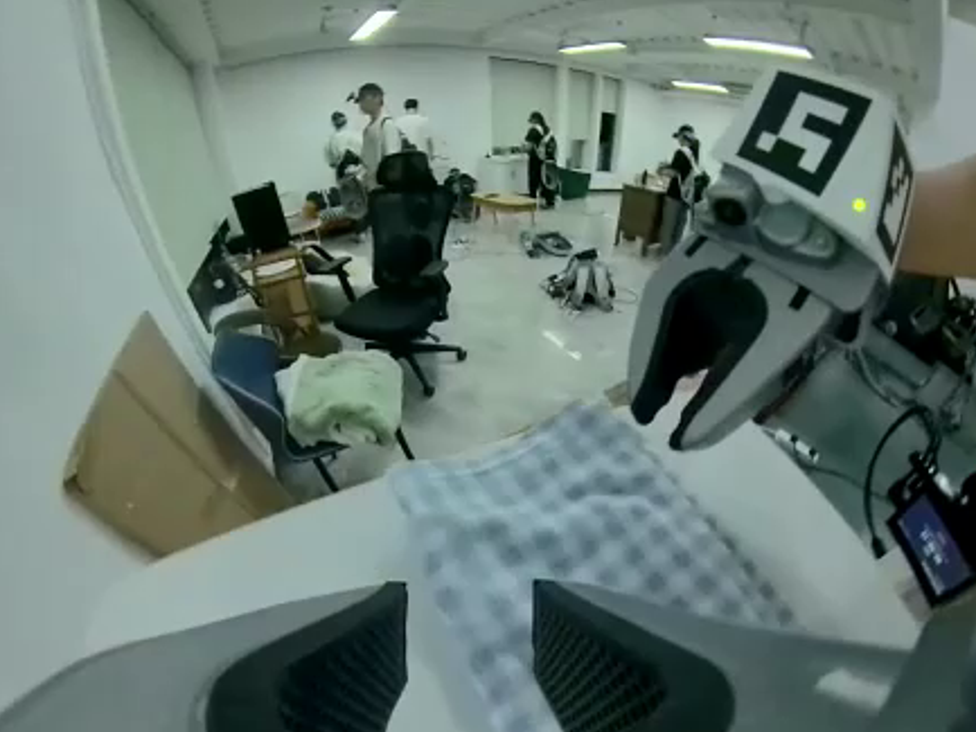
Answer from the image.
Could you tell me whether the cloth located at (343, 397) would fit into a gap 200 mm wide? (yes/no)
no

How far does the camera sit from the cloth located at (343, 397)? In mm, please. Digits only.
1035

